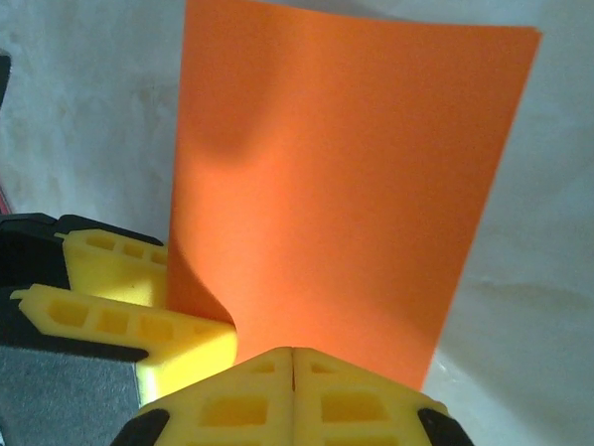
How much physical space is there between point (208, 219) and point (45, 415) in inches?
2.56

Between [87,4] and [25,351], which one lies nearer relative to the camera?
[25,351]

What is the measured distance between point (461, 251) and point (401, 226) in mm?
16

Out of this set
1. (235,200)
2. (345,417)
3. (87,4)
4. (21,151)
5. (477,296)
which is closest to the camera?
(345,417)

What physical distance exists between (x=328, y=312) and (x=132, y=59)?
0.14 metres

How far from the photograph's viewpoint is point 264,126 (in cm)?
11.5

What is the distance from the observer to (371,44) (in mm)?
99

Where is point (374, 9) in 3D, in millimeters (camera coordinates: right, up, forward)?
(20, 55, 100)

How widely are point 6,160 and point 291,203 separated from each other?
12.45 inches

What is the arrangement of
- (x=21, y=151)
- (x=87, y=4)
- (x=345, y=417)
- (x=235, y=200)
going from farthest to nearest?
1. (x=21, y=151)
2. (x=87, y=4)
3. (x=235, y=200)
4. (x=345, y=417)

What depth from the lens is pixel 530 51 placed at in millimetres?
80

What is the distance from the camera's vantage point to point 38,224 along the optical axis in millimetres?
139

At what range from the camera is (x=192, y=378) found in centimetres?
11.0

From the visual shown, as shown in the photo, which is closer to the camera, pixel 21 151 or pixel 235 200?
pixel 235 200

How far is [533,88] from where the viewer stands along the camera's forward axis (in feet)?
0.27

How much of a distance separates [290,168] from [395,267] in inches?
1.64

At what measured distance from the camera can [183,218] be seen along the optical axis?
12.5 centimetres

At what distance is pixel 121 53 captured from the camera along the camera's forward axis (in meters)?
0.18

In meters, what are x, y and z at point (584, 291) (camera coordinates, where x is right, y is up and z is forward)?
(0.059, -0.014, 0.080)

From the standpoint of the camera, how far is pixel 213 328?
0.400 feet

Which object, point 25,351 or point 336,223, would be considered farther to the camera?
point 336,223

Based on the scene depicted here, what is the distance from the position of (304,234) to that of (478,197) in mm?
49

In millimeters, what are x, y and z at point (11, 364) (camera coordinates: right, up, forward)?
(-65, -32, 87)
